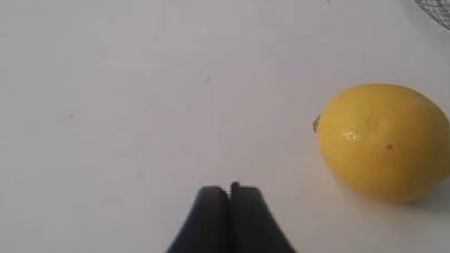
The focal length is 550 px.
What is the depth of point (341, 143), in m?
0.249
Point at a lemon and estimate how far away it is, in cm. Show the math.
Pixel: (384, 137)
Endpoints: (375, 84), (395, 201)
Span in the image = √((395 - 375)² + (201 - 84)²) = 119 px
True span ≈ 5.4 cm
Distance from the camera = focal length × true span / span in the image = 550 × 5.4 / 119 = 25.0 cm
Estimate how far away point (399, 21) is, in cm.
38.6
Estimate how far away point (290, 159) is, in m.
0.289
